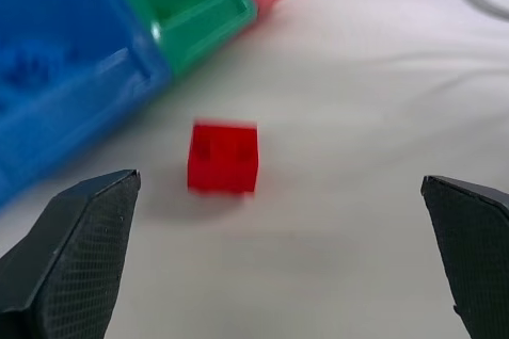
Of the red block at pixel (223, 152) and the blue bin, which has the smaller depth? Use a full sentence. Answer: Depth-wise, of the red block at pixel (223, 152) and the blue bin, the nearer is the red block.
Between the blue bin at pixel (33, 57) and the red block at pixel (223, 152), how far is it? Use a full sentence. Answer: The real-world distance between the red block at pixel (223, 152) and the blue bin at pixel (33, 57) is approximately 12.1 cm.
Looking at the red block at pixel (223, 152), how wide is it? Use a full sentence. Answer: The red block at pixel (223, 152) measures 3.0 cm across.
